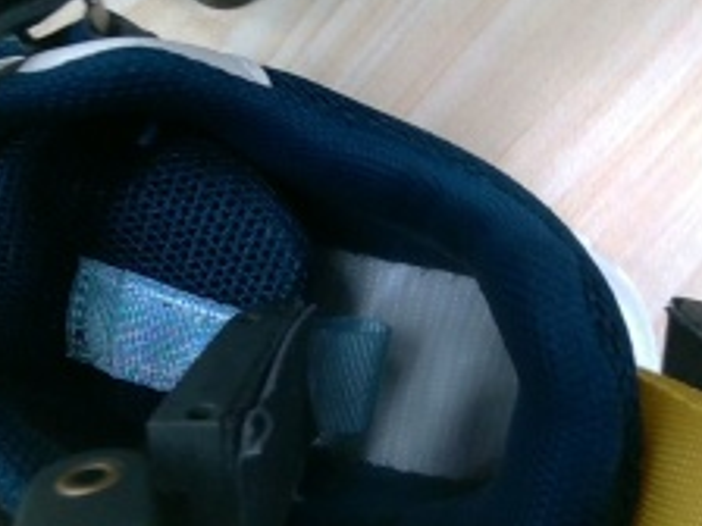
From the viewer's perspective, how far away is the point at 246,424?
0.234 feet

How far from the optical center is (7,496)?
0.303 ft

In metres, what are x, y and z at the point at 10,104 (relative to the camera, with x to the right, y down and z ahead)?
(-0.043, -0.020, 0.094)

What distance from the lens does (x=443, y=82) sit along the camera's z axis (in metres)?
0.17

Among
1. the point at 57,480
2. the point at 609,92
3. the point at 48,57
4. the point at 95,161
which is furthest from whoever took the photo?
the point at 609,92

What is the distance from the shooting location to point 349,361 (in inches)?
4.44

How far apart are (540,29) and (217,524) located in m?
0.15

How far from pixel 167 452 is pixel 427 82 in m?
0.13

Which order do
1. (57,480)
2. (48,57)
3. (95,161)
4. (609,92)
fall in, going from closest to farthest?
(57,480) → (48,57) → (95,161) → (609,92)

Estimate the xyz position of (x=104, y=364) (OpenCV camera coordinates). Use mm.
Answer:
(-36, 15, 103)

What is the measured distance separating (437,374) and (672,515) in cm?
8.4

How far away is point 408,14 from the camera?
0.18 meters

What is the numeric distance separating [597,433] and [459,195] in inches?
1.32

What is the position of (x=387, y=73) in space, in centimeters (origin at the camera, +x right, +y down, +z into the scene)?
(1.0, -4.8, 17.5)

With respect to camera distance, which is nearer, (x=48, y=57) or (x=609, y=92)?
(x=48, y=57)

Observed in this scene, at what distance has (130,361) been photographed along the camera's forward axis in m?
0.10

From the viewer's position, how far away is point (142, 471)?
67 millimetres

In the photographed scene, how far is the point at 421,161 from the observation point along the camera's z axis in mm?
92

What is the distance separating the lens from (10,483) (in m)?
0.09

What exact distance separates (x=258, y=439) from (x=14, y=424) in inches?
1.64

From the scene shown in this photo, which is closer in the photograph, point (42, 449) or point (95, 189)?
point (42, 449)

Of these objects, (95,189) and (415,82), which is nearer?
(95,189)

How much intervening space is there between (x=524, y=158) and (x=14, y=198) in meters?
0.12
